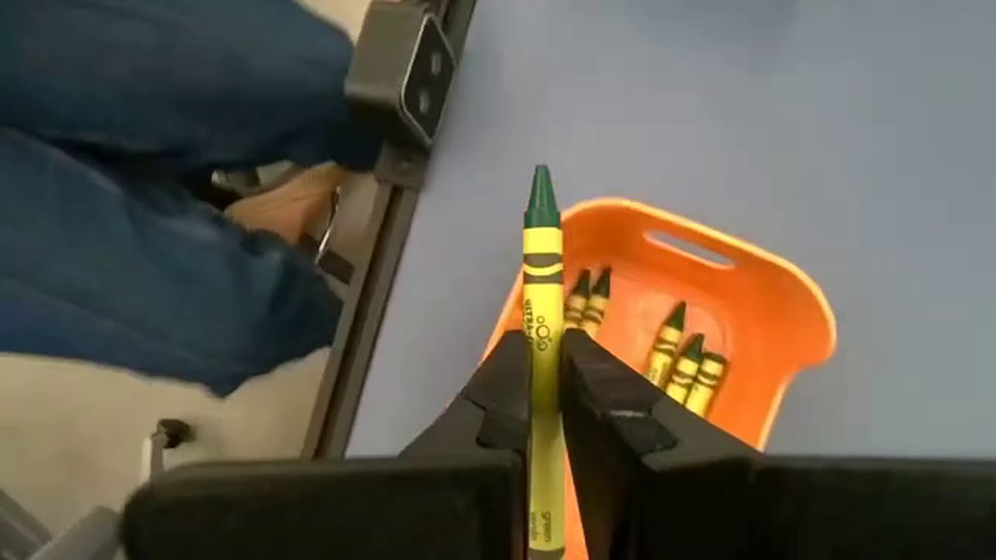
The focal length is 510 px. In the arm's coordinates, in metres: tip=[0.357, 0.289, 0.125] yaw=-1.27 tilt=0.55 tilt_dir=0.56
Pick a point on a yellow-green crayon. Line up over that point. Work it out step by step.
Yellow-green crayon: at (540, 232)
Spot straight below the gripper: (561, 364)
Error right in the picture ≈ -0.001 m
Error up in the picture ≈ 0.027 m
Picture right, in the arm's axes = (cos(yaw), sin(yaw)) = (cos(-1.27), sin(-1.27)) = (0.296, -0.955)
Picture up, in the arm's axes = (-sin(yaw), cos(yaw)) = (0.955, 0.296)
Move = error right × picture right + error up × picture up = -0.001 × (0.296, -0.955) + 0.027 × (0.955, 0.296) = (0.025, 0.009) m
Target = tip + move = (0.357, 0.289) + (0.025, 0.009) = (0.382, 0.298) m
Length of the move = √(0.025² + 0.009²) = 0.027 m
Already lined up (within 0.02 m)? 0.027 ≥ 0.02, so no
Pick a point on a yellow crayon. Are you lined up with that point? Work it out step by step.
Yellow crayon: at (713, 363)
Spot straight below the gripper: (561, 364)
Error right in the picture ≈ 0.063 m
Error up in the picture ≈ 0.000 m
Picture right, in the arm's axes = (cos(yaw), sin(yaw)) = (cos(-1.27), sin(-1.27)) = (0.296, -0.955)
Picture up, in the arm's axes = (-sin(yaw), cos(yaw)) = (0.955, 0.296)
Move = error right × picture right + error up × picture up = 0.063 × (0.296, -0.955) + 0.000 × (0.955, 0.296) = (0.019, -0.060) m
Target = tip + move = (0.357, 0.289) + (0.019, -0.060) = (0.376, 0.229) m
Length of the move = √(0.019² + (-0.060)²) = 0.063 m
Lined up (within 0.02 m)? 0.063 ≥ 0.02, so no
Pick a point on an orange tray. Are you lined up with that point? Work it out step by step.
Orange tray: at (758, 308)
Spot straight below the gripper: (561, 364)
Error right in the picture ≈ 0.077 m
Error up in the picture ≈ 0.021 m
Picture right, in the arm's axes = (cos(yaw), sin(yaw)) = (cos(-1.27), sin(-1.27)) = (0.296, -0.955)
Picture up, in the arm's axes = (-sin(yaw), cos(yaw)) = (0.955, 0.296)
Move = error right × picture right + error up × picture up = 0.077 × (0.296, -0.955) + 0.021 × (0.955, 0.296) = (0.043, -0.067) m
Target = tip + move = (0.357, 0.289) + (0.043, -0.067) = (0.400, 0.222) m
Length of the move = √(0.043² + (-0.067)²) = 0.080 m
Lined up (within 0.02 m)? 0.080 ≥ 0.02, so no
